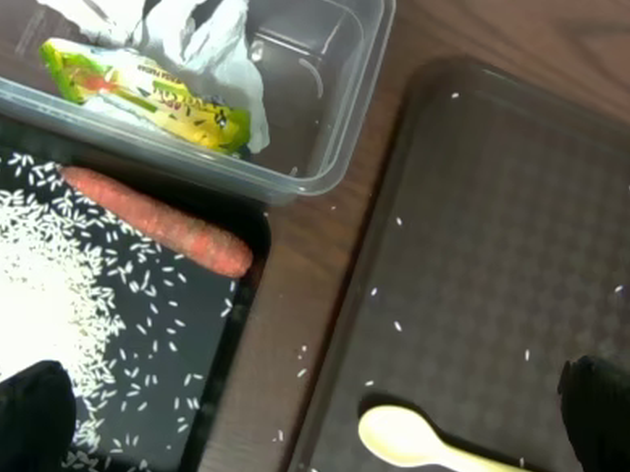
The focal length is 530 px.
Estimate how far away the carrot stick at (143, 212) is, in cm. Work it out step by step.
Real span ≈ 13.1 cm
Endpoints: (62, 172), (250, 266)
Span in the image = √((250 − 62)² + (266 − 172)²) = 210 px
Depth = focal length × real span ÷ span in the image = 530 × 13.1 ÷ 210 = 33.1 cm
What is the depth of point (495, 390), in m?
0.35
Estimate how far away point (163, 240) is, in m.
0.32
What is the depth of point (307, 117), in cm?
36.8
